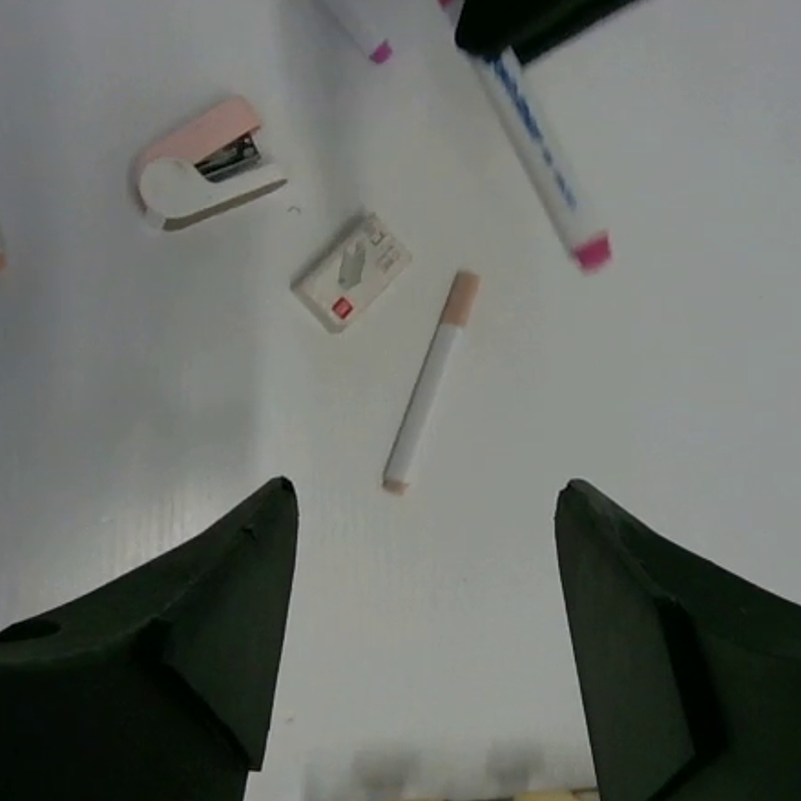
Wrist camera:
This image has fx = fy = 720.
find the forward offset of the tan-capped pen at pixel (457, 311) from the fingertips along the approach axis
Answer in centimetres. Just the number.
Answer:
20.0
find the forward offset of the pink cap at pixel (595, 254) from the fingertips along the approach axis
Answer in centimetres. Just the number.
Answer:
8.5
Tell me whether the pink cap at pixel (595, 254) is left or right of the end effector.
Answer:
right
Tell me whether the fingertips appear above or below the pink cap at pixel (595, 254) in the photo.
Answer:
below
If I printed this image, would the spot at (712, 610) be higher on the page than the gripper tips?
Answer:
no
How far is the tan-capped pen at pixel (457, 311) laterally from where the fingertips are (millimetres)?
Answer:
right 14
